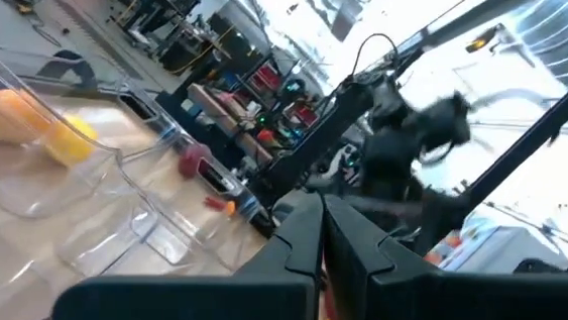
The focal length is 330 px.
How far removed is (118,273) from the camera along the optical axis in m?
0.349

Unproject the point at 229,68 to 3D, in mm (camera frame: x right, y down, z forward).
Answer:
(-795, -1346, 4786)

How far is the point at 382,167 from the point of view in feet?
1.333

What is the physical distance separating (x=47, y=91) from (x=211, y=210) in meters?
0.336

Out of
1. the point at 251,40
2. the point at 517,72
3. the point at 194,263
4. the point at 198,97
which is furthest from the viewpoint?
the point at 251,40

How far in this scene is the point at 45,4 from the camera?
360.0cm

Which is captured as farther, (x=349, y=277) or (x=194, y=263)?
(x=194, y=263)

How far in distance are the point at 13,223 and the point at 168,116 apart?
58.9cm

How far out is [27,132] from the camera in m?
0.363

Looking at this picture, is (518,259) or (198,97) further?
(518,259)

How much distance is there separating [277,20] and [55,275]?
4.750 m

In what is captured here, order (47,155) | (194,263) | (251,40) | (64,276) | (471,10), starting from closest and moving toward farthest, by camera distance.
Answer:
(64,276)
(47,155)
(194,263)
(471,10)
(251,40)

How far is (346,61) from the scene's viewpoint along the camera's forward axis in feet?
14.604

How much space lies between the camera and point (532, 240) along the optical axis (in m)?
2.517

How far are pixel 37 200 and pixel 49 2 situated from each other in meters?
4.554

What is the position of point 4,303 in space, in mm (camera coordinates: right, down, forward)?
(-204, 105, 246)

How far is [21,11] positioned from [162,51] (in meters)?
2.287

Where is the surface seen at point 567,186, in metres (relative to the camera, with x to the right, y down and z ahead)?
(2.685, 0.249, 2.976)

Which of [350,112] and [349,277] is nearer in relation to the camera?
[349,277]

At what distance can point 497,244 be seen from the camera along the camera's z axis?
275.9 centimetres

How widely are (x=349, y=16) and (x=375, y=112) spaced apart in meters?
4.332

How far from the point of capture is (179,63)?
17.226 feet

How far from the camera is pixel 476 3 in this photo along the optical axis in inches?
90.19
